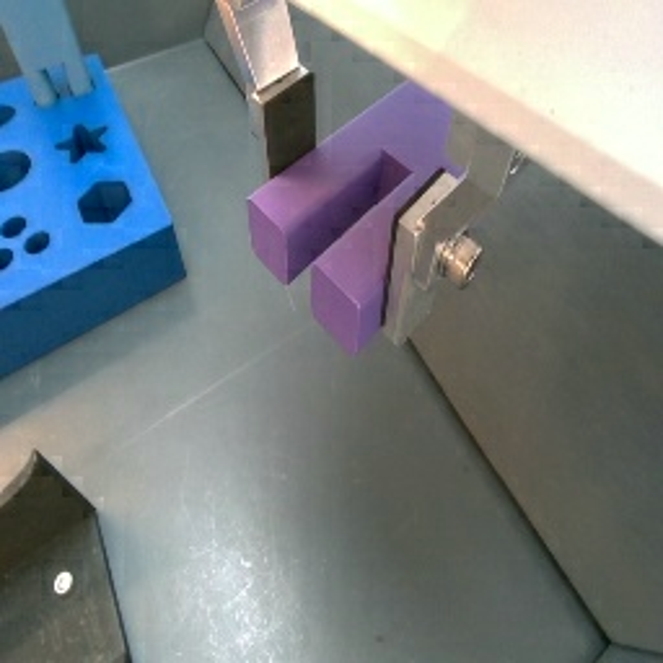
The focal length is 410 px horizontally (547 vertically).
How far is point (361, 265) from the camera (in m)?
0.125
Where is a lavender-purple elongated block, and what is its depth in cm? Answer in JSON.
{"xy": [335, 211], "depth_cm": 14.6}
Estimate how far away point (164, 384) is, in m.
0.316
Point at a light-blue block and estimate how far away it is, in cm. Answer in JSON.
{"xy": [73, 265], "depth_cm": 30.1}
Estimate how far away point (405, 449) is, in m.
0.300
